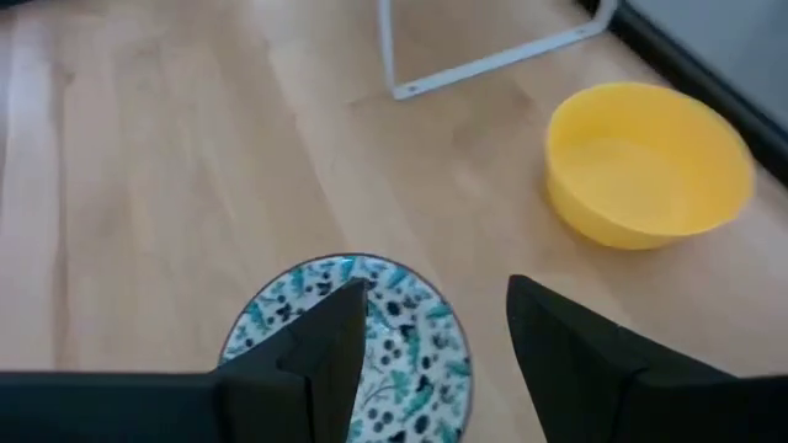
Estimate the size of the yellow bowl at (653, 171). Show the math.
Physical size: about 11.8 cm
Edge pixels: (547, 166), (752, 166)
Size in pixels = 752 - 547 = 205 px
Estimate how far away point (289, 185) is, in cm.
30.4
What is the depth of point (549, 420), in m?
0.082
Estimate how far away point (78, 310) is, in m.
0.265
